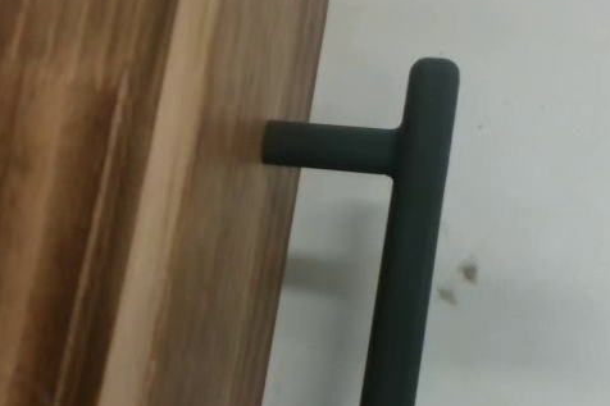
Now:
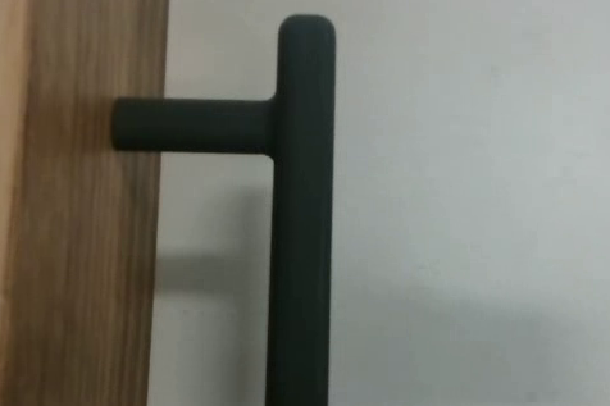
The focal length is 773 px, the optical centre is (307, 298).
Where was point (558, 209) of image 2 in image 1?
out of view
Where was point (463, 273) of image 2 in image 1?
out of view
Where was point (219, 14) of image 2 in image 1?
out of view
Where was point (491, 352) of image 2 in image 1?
out of view
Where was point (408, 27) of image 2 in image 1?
out of view
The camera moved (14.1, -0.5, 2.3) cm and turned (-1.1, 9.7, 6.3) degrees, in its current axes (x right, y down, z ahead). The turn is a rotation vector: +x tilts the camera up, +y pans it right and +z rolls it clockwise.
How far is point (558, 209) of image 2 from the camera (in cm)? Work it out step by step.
In image 1: out of view, so can't triangulate
Estimated depth ≈ 26.0 cm
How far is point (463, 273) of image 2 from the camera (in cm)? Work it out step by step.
In image 1: out of view, so can't triangulate
Estimated depth ≈ 25.7 cm
